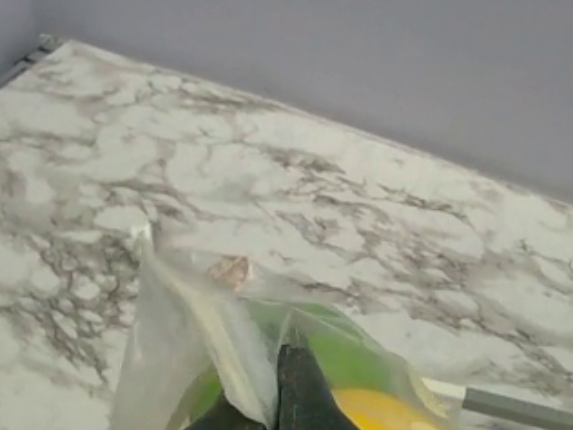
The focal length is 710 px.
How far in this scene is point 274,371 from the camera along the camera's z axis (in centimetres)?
12.4

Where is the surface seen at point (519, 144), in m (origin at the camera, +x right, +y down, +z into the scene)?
(0.254, -0.077, 0.772)

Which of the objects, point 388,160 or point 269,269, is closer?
point 269,269

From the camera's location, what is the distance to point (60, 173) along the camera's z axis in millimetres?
788

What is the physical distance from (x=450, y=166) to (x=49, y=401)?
19.49 inches

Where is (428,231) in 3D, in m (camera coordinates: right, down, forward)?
(0.149, 0.017, 0.739)

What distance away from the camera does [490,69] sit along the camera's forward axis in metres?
0.736

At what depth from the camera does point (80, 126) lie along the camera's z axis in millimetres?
847

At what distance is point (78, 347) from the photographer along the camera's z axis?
2.046 ft

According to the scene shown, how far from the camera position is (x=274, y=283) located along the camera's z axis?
682 millimetres

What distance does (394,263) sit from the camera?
27.69 inches

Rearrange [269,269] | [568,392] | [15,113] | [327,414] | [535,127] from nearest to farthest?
1. [327,414]
2. [568,392]
3. [269,269]
4. [535,127]
5. [15,113]

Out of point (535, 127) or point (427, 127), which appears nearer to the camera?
point (535, 127)

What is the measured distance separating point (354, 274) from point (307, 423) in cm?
60.0

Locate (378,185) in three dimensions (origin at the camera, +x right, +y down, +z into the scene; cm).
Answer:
(10.1, -3.1, 78.8)

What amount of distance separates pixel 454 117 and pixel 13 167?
0.487 meters

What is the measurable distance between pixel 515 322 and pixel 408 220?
0.159m

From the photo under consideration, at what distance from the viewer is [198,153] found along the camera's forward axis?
2.683ft

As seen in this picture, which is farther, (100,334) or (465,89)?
(465,89)

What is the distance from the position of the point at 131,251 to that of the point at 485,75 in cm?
40.4

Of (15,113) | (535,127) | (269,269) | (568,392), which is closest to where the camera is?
(568,392)

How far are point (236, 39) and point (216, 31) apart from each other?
0.028 m

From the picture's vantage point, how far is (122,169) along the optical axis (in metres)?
0.796
